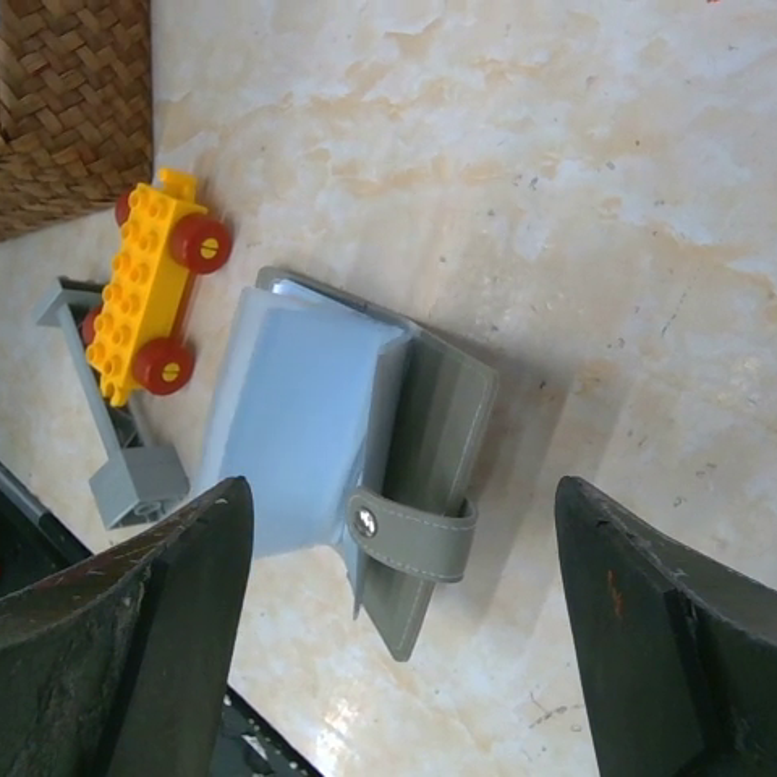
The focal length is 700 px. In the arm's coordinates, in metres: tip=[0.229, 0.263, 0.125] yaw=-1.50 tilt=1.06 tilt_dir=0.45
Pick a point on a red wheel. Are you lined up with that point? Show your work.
Red wheel: pixel (162, 365)
Going straight down, the gripper lands at: (587, 472)
Error right in the image ≈ -0.205 m
Error up in the image ≈ 0.048 m
Image right, in the arm's axes = (cos(yaw), sin(yaw)) = (cos(-1.50), sin(-1.50)) = (0.071, -0.997)
Image up, in the arm's axes = (-sin(yaw), cos(yaw)) = (0.997, 0.071)
Move = error right × image right + error up × image up = -0.205 × (0.071, -0.997) + 0.048 × (0.997, 0.071) = (0.033, 0.208) m
Target = tip + move = (0.229, 0.263) + (0.033, 0.208) = (0.262, 0.471) m
Distance to move = √(0.033² + 0.208²) = 0.211 m
Lined up (within 0.02 m)? 0.211 ≥ 0.02, so no
